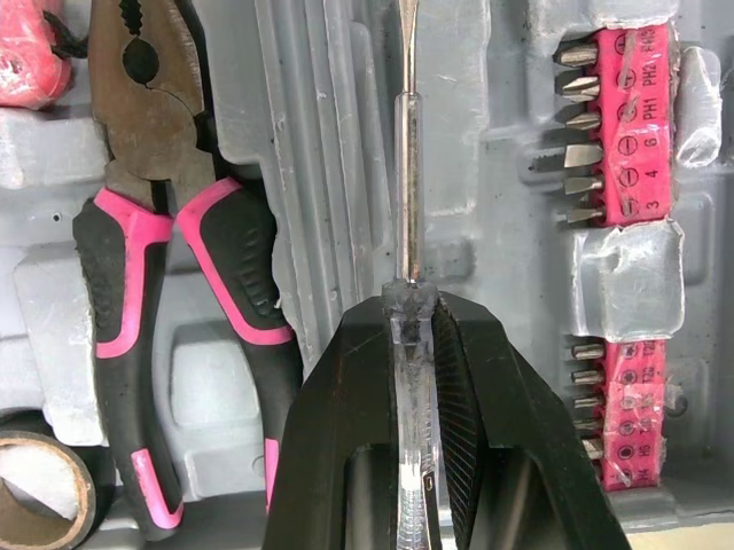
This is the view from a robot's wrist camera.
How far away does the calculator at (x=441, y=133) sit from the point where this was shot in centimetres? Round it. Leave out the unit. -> no calculator visible
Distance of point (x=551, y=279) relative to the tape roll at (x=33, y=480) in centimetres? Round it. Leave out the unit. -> 16
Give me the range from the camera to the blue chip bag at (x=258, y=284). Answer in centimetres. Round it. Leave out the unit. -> blue chip bag not found
